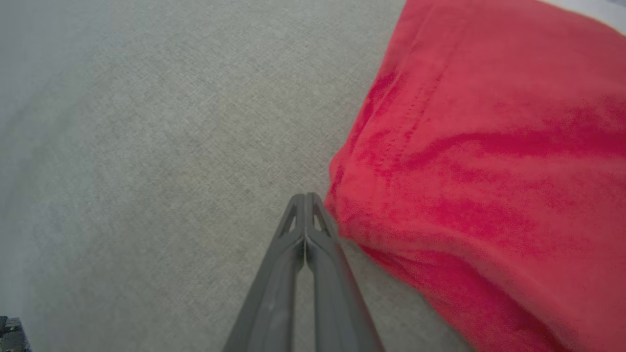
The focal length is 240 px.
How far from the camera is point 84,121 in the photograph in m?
0.16

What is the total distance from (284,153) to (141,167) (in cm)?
8.9

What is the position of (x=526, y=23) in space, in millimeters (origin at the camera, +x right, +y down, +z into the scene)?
(102, -82, 109)

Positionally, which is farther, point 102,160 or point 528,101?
point 102,160

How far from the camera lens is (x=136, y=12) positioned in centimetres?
21.5

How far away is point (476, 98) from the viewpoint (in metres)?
0.11

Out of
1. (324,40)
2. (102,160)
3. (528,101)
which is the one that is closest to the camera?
(528,101)

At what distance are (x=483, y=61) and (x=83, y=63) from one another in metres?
0.29

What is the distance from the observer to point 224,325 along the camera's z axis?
0.359ft

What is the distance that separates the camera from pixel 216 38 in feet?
0.61

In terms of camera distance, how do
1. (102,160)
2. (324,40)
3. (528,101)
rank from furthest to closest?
1. (324,40)
2. (102,160)
3. (528,101)

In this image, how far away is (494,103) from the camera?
0.345 ft

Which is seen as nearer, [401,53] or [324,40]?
[401,53]

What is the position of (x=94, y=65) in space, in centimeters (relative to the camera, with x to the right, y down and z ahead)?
(-18.0, -10.7, 18.8)

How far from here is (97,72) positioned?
0.602ft

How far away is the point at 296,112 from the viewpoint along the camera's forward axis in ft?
0.49

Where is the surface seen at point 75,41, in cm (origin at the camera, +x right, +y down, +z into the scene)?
(-22.1, -14.2, 20.7)

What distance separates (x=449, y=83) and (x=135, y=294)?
0.18 metres

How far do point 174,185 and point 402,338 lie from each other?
14.0 centimetres

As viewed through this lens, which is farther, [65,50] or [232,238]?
[65,50]

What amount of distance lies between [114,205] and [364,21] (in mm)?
224

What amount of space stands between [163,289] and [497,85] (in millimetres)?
186

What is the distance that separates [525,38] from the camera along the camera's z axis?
0.11m
